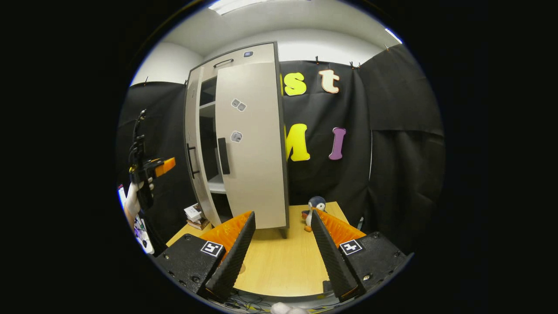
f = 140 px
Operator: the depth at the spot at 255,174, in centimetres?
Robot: approx. 50.9 cm
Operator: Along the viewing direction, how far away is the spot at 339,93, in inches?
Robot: approx. 37.0 in
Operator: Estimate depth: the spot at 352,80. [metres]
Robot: approx. 0.906 m
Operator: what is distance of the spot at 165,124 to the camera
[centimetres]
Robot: approx. 83.8 cm
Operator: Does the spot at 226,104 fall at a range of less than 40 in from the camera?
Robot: yes
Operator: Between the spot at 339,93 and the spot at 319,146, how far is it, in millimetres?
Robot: approx. 541 mm
